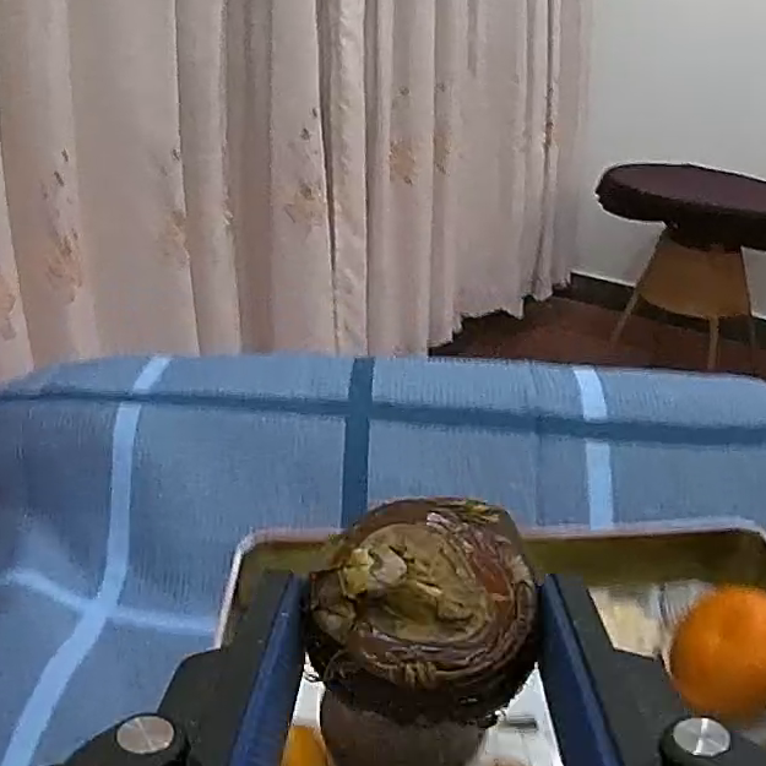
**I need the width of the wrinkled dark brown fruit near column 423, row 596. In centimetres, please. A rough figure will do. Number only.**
3

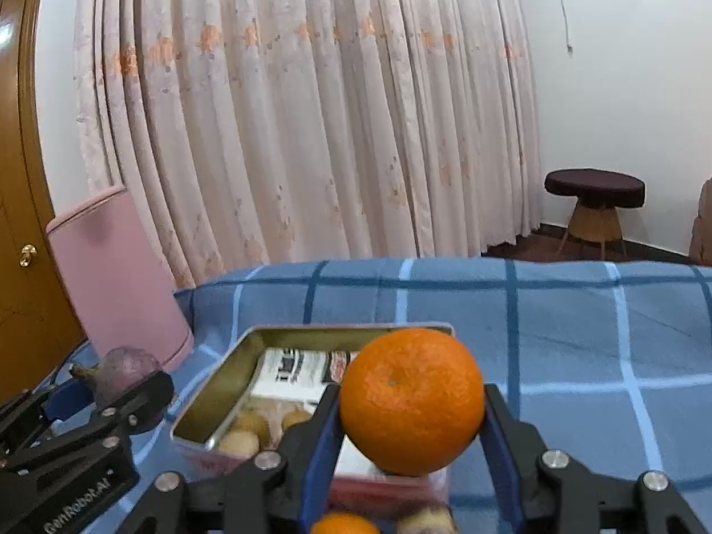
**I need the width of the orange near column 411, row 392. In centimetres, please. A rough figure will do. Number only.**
4

